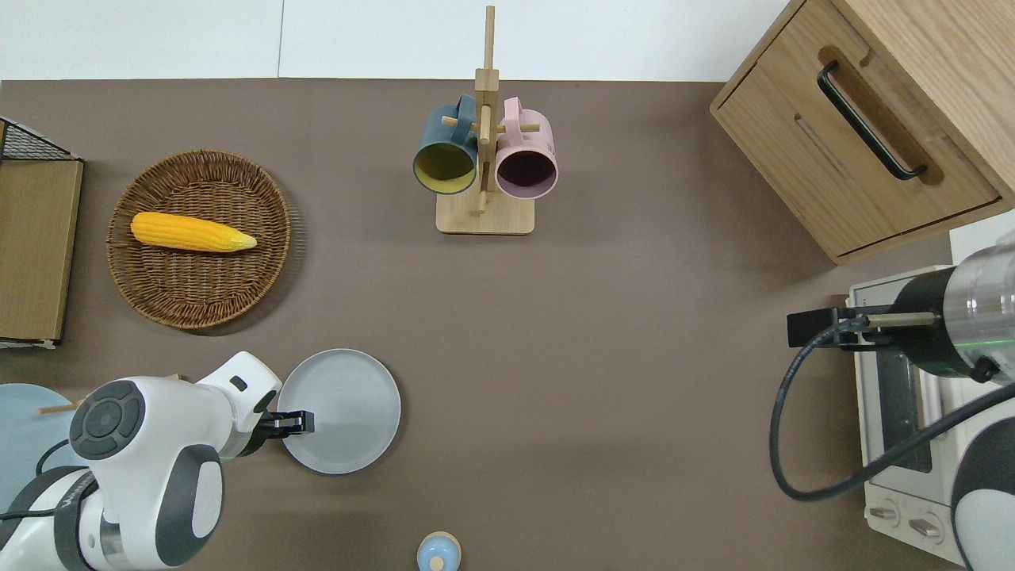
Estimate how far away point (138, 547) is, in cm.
48.4
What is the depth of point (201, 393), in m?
0.570
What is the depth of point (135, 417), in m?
0.481
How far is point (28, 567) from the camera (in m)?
0.481
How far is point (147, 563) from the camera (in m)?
0.491
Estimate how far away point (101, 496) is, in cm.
48.1
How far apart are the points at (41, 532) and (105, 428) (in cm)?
11.5
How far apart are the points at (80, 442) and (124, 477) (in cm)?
4.8
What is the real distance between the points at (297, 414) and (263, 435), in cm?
5.0
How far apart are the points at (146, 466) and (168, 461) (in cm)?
2.0
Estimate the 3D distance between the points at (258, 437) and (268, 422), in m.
0.026
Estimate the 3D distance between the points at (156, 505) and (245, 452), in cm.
18.4
